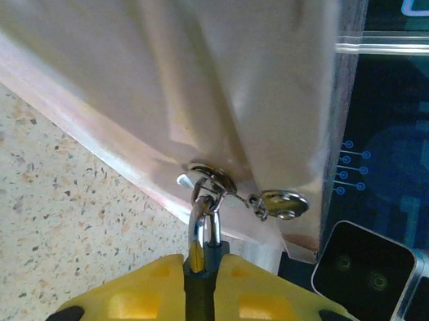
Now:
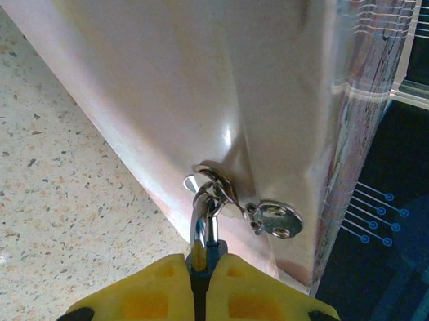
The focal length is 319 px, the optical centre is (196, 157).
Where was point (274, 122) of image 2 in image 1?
moved
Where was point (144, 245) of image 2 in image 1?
hidden
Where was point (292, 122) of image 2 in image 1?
moved
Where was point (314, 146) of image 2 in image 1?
moved
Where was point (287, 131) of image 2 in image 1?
moved
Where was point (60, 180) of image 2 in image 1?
[44, 280]
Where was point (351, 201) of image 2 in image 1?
hidden
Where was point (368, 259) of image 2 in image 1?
[350, 207]
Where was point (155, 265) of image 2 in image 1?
on the gripper
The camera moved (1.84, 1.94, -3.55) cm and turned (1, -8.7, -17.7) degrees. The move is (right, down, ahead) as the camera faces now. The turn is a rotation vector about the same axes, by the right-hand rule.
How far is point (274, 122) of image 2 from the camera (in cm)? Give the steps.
Match in image 1: it moved, so can't triangulate
Depth ≈ 6.2 cm
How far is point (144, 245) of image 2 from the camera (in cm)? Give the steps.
Match in image 1: hidden, so can't triangulate
Depth ≈ 23.4 cm
